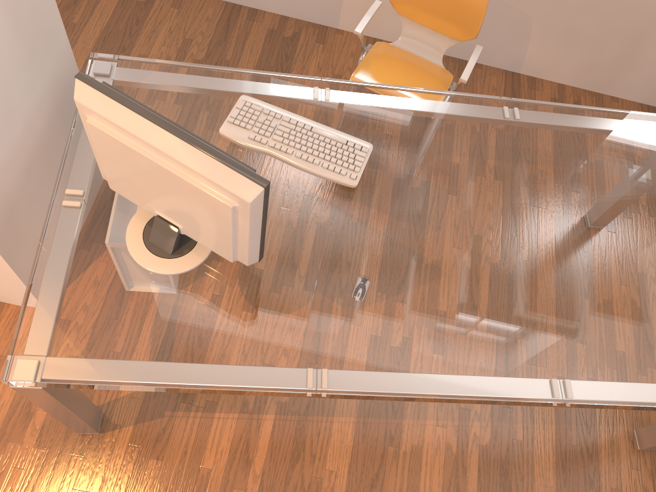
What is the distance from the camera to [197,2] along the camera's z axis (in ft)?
10.2

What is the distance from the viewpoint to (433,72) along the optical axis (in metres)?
2.48

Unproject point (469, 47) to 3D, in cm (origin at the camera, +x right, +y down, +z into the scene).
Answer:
(78, -109, 311)

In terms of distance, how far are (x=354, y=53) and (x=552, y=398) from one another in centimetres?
218

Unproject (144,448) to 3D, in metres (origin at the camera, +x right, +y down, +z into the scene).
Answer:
(-0.66, 0.73, 2.03)

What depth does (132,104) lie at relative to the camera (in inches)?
50.6

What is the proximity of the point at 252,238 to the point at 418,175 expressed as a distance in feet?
2.19

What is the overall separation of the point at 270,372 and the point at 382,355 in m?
0.30

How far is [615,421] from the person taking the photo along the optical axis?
233cm

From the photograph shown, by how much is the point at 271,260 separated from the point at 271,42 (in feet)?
5.98

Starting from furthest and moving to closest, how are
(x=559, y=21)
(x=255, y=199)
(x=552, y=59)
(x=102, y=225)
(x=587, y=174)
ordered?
(x=552, y=59) → (x=559, y=21) → (x=587, y=174) → (x=102, y=225) → (x=255, y=199)

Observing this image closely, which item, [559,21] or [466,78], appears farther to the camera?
[559,21]

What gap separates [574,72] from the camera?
3.13m

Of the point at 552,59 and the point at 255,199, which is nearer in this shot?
the point at 255,199

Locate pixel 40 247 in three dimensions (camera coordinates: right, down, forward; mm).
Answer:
(-778, 4, 1538)

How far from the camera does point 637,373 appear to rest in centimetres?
162

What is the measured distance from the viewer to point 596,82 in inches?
125

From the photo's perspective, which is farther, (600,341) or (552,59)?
(552,59)

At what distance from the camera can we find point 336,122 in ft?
6.19

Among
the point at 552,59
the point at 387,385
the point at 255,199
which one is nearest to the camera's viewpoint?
the point at 255,199

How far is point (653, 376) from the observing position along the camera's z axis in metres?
1.62

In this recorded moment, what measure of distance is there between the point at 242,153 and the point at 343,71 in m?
1.44

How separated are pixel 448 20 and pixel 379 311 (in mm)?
1442
